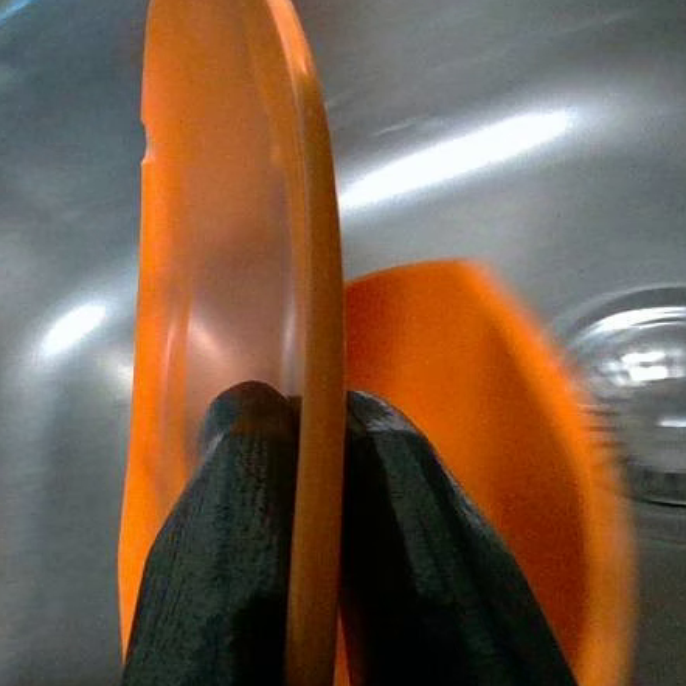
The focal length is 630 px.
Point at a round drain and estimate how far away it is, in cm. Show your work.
Pixel: (672, 404)
Endpoints: (653, 287), (653, 503)
Apparent span = 503 - 287 = 216 px
True span ≈ 8.8 cm
Depth = focal length · true span / apparent span = 630 · 8.8 / 216 = 25.7 cm
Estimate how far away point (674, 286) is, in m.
0.26
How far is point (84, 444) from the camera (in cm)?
35.3
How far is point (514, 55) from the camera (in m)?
0.28
